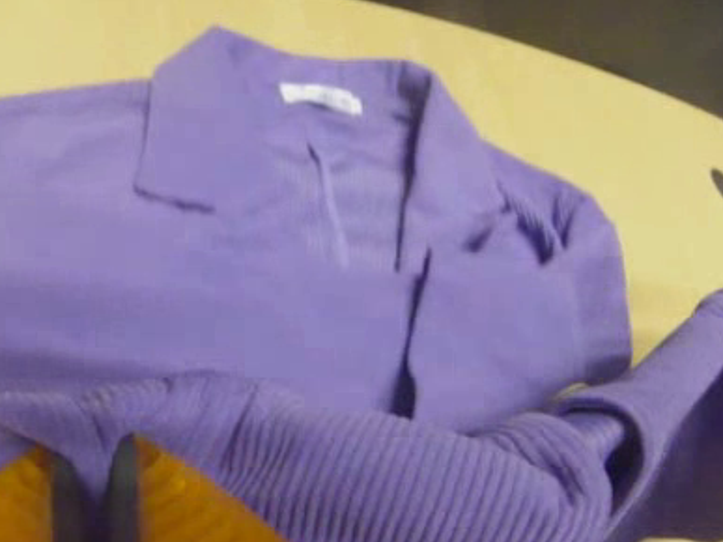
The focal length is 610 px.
1. Let me know the depth of the purple ribbed cardigan at (245, 258). Don't use digits.
twenty-eight centimetres
2. need distance the spot at pixel (428, 126) to the purple ribbed cardigan at (245, 258)
Don't use digits.
fifteen centimetres
3. Quick one: the spot at pixel (374, 144) nearer the lens than the spot at pixel (198, 313)?
nope
